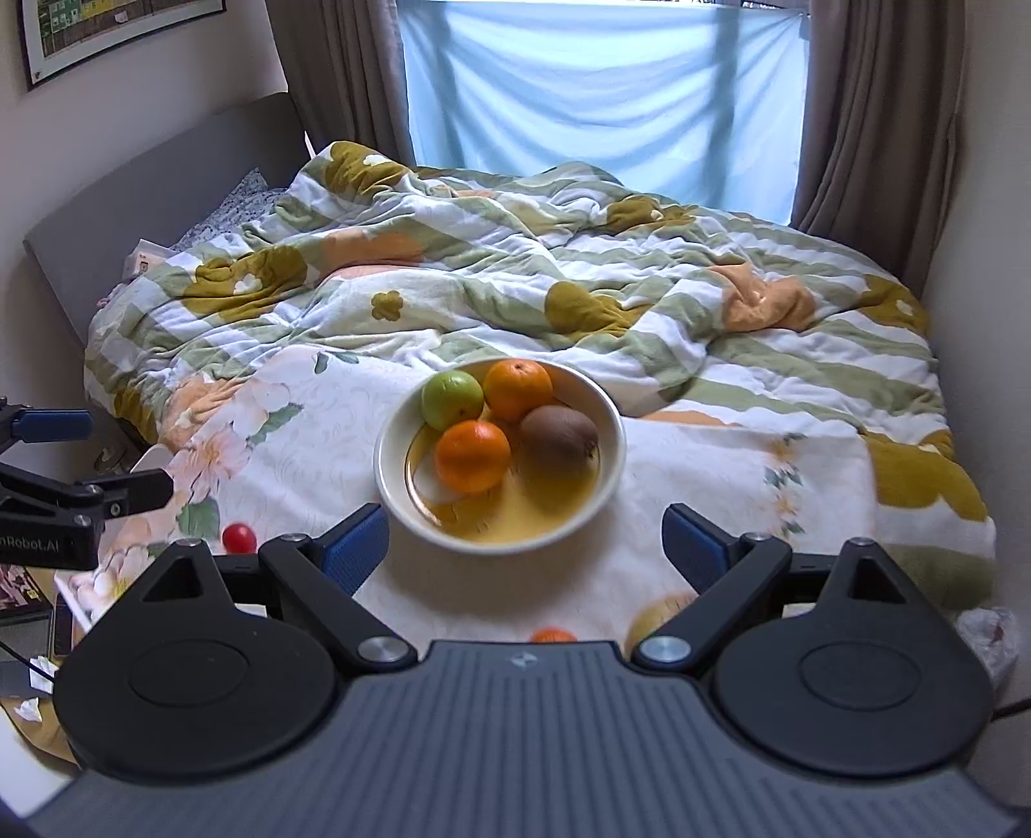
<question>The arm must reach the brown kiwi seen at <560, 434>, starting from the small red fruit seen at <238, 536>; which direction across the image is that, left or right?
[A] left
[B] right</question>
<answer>B</answer>
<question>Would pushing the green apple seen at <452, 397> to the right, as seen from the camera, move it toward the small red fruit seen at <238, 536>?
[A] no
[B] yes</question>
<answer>A</answer>
